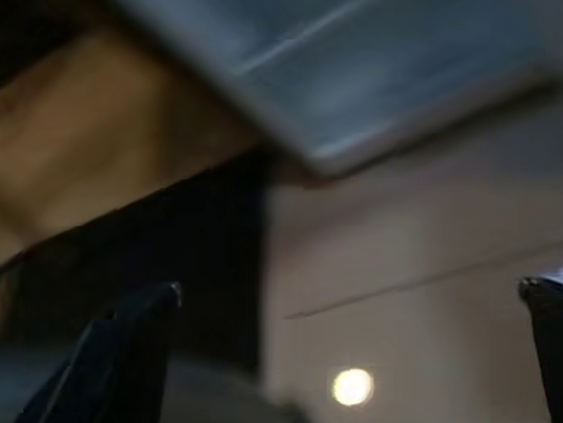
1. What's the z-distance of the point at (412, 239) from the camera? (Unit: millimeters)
It's roughly 860 mm from the lens.
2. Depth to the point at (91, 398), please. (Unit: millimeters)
Somewhere near 78 mm.
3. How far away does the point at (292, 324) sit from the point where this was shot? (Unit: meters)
Depth: 0.920 m.
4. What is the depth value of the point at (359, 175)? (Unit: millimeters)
Maybe 967 mm.
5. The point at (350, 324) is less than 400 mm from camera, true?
No.
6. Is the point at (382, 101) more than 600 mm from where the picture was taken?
Yes.
